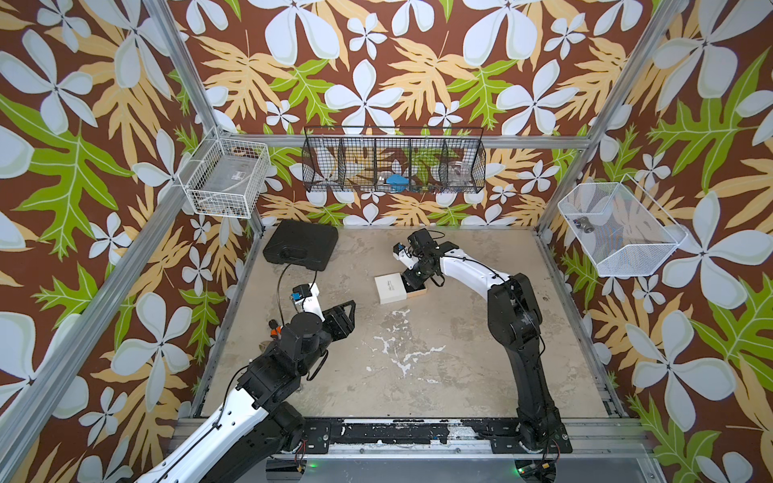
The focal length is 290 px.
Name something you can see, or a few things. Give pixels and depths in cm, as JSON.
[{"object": "white sleeve jewelry box", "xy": [390, 287], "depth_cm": 100.7}, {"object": "black lined tan drawer", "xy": [421, 289], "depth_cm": 100.8}, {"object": "orange handled pliers", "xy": [274, 329], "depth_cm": 93.3}, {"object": "blue object in basket", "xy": [397, 182], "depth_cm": 95.6}, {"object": "white wire basket", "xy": [225, 176], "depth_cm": 86.8}, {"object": "black base mounting rail", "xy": [503, 436], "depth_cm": 75.7}]
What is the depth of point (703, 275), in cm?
61.6
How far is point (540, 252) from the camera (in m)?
1.18
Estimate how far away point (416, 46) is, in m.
0.76
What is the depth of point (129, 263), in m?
0.59
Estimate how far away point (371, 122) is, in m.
0.92
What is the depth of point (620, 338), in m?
0.84
